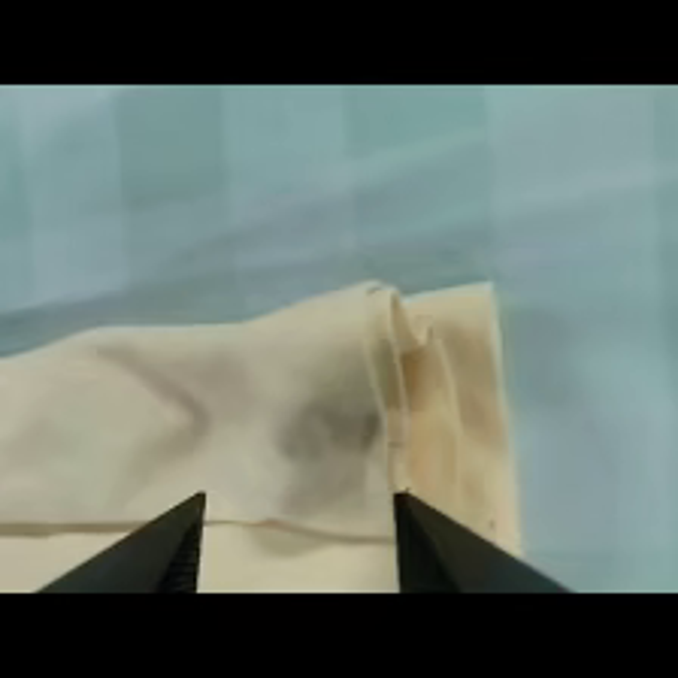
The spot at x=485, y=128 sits 19.3 centimeters from the camera.
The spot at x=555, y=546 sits 19.0 centimeters from the camera.
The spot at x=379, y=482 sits 21.6 centimeters from the camera.
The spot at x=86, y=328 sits 25.1 centimeters from the camera.
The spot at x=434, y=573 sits 16.0 centimeters from the camera.
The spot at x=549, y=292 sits 18.8 centimeters from the camera.
